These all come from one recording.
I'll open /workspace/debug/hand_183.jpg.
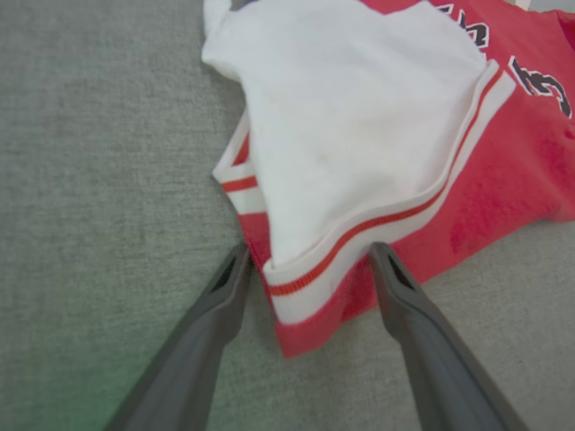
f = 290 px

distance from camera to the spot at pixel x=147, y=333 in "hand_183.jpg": 81 millimeters.
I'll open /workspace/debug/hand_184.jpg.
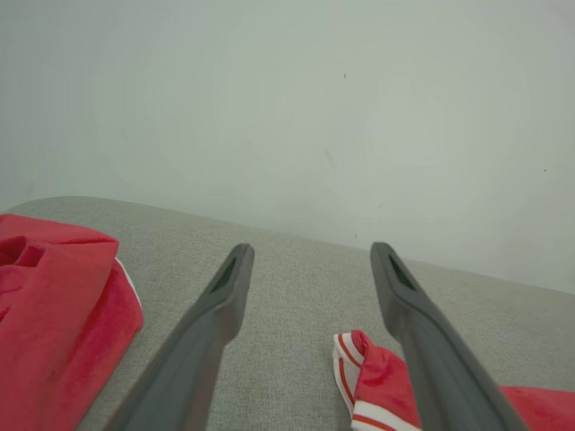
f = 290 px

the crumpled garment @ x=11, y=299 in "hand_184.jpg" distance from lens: 151 millimeters.
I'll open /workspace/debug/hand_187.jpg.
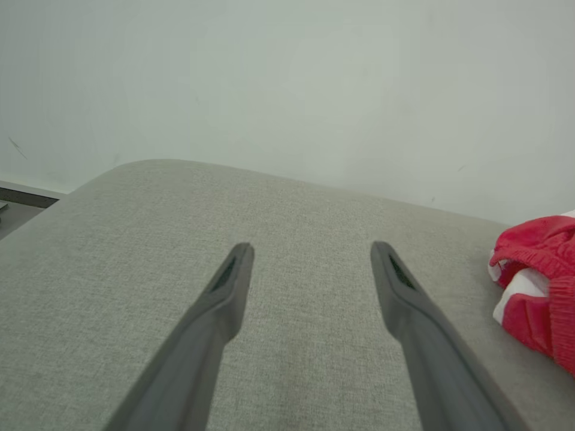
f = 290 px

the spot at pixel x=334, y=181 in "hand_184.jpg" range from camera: 660 millimeters.
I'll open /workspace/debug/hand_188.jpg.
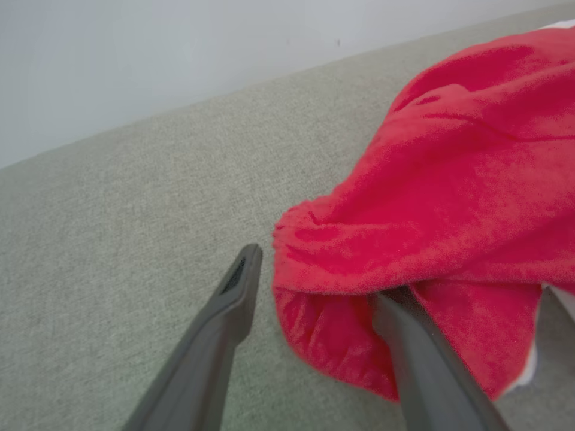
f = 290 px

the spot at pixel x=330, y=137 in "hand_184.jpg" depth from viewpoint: 616 millimeters.
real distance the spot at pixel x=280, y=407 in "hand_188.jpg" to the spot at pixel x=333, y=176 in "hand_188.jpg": 108 millimeters.
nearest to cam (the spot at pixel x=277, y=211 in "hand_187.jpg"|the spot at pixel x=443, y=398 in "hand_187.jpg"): The spot at pixel x=443, y=398 in "hand_187.jpg".
